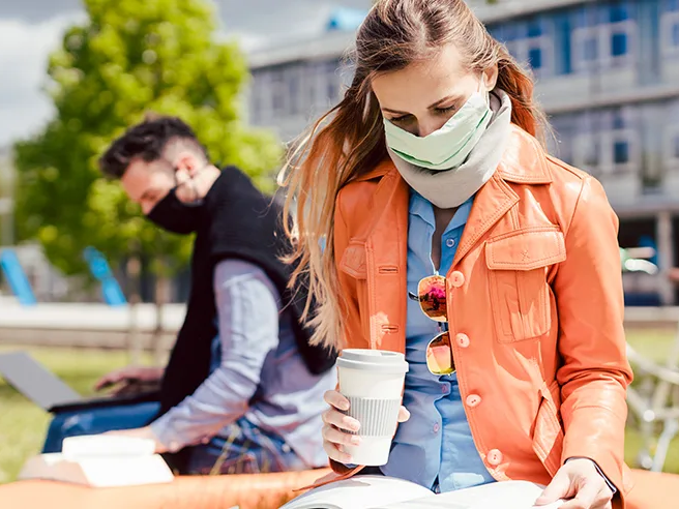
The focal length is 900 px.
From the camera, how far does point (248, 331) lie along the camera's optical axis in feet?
9.64

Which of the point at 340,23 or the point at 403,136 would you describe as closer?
the point at 403,136

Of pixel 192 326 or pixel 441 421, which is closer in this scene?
pixel 441 421

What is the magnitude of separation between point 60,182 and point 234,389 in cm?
913

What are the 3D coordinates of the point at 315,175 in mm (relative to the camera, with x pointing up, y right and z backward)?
(187, -57, -2117)

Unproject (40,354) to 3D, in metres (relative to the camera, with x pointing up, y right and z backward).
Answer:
(-1.88, -5.62, -17.13)

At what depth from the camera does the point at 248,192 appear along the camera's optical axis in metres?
3.27

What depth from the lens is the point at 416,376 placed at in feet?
6.07

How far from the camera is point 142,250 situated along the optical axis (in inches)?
461

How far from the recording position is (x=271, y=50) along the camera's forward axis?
38.5 metres

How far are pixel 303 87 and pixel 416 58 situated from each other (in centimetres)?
3667

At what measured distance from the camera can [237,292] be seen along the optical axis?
2.99 meters

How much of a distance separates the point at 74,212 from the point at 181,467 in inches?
342

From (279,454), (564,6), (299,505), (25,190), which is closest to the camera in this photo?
(299,505)

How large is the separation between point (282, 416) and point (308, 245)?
1.16 meters

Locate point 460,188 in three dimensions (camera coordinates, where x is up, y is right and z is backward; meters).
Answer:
(0.13, 0.25, -1.83)

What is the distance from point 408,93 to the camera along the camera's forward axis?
176 cm

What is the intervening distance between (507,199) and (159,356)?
34.4 ft

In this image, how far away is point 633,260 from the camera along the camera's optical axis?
17.0ft

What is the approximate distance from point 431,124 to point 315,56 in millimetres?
36285

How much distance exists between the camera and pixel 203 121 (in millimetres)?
11690

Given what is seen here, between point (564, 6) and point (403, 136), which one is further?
point (564, 6)

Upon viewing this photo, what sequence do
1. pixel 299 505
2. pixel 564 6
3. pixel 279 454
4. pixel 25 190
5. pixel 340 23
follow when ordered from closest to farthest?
pixel 299 505
pixel 279 454
pixel 25 190
pixel 564 6
pixel 340 23
